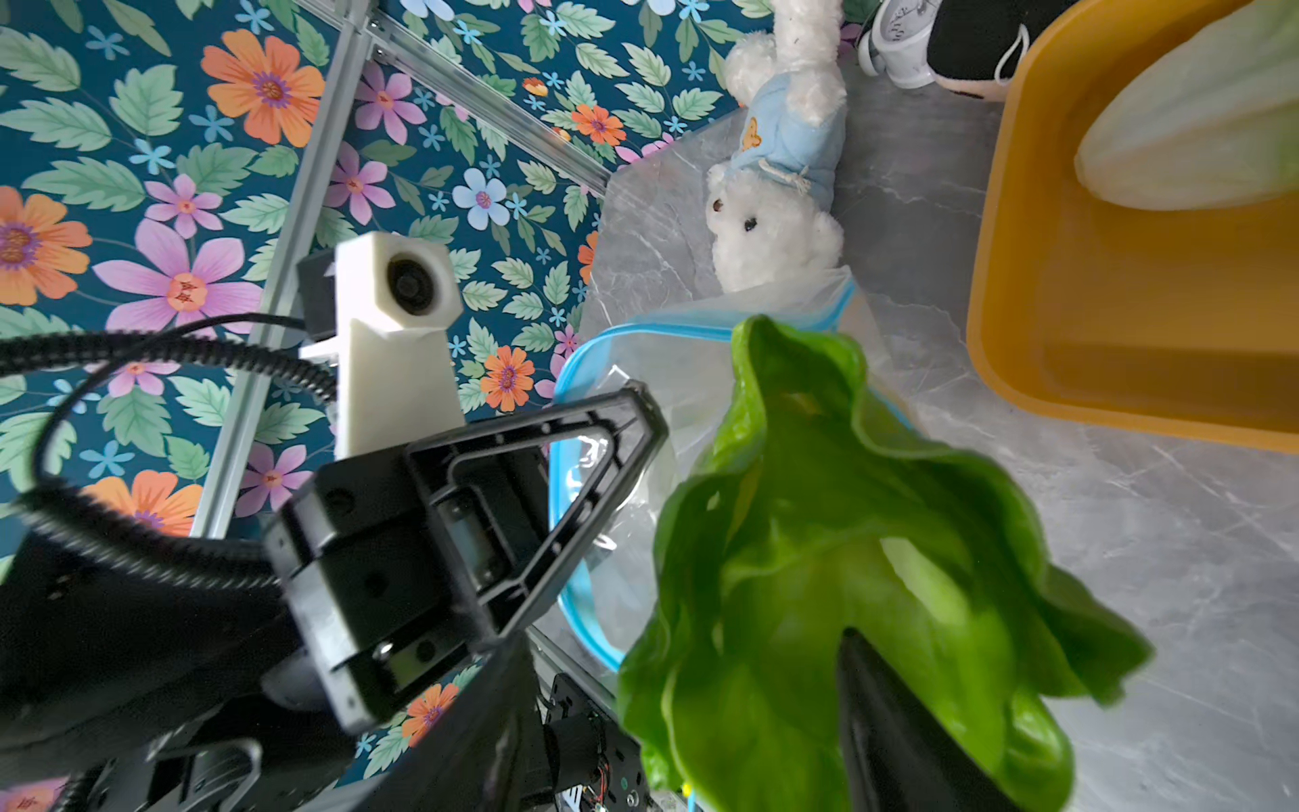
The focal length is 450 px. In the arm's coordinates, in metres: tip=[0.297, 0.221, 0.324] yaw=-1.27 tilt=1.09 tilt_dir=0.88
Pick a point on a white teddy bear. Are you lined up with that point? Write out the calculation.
White teddy bear: pixel (774, 212)
Spot straight below the gripper: (1019, 611)
Error right in the image ≈ -0.091 m
Error up in the image ≈ 0.300 m
Image right, in the arm's axes = (cos(yaw), sin(yaw)) = (cos(-1.27), sin(-1.27)) = (0.296, -0.955)
Image up, in the arm's axes = (-sin(yaw), cos(yaw)) = (0.955, 0.296)
Move = error right * image right + error up * image up = -0.091 * (0.296, -0.955) + 0.300 * (0.955, 0.296) = (0.260, 0.176) m
New position = tip + move = (0.297, 0.221) + (0.260, 0.176) = (0.557, 0.397) m
Length of the move = sqrt(0.260^2 + 0.176^2) = 0.314 m
Lined up (within 0.02 m)? 0.314 >= 0.02, so no
